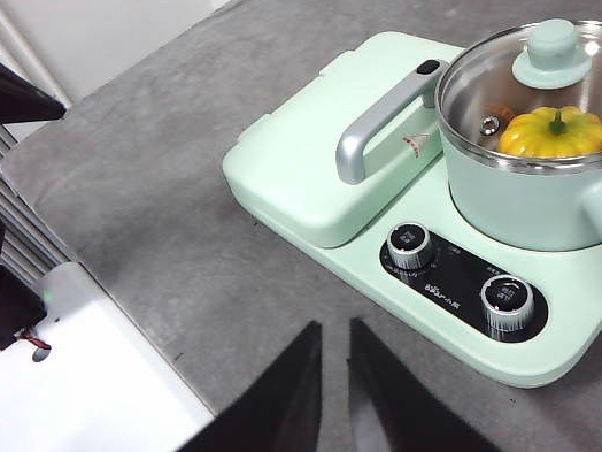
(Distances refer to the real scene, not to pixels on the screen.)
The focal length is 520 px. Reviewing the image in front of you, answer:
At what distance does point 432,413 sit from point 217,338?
417 mm

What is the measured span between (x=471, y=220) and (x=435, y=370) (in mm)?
120

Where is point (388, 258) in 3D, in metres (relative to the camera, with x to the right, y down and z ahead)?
(0.070, 0.026, 0.407)

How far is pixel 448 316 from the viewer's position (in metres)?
0.36

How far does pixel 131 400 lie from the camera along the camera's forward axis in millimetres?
466

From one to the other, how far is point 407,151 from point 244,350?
0.23 metres

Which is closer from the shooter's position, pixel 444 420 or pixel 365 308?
pixel 444 420

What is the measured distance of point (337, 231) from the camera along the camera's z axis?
420mm

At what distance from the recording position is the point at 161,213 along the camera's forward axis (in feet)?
2.04

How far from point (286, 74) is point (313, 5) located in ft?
0.64

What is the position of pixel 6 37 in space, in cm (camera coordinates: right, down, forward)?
(-72.9, -46.9, 132.6)

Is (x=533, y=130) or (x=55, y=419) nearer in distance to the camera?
(x=533, y=130)

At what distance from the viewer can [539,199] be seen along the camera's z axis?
0.33 m

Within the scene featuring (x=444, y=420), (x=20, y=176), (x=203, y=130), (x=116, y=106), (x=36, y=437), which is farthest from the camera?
(x=116, y=106)

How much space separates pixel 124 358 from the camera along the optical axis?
49.9 centimetres

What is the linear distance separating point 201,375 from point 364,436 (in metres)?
0.38

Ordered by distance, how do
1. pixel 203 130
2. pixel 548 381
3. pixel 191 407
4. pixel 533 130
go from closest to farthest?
pixel 548 381 < pixel 533 130 < pixel 191 407 < pixel 203 130

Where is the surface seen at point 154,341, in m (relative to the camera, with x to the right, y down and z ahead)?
(-0.137, 0.108, 0.501)

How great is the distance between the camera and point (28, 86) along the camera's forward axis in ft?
1.28

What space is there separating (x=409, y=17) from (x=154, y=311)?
53.4cm

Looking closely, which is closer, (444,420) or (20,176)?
(444,420)

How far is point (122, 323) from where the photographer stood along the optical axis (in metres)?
0.53

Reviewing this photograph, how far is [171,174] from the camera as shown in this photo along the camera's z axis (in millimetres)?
663
